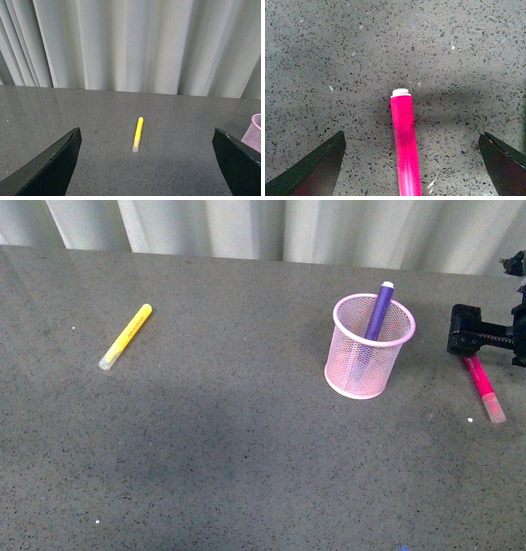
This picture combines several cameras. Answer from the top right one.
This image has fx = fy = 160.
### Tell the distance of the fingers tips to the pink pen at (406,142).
0.9 centimeters

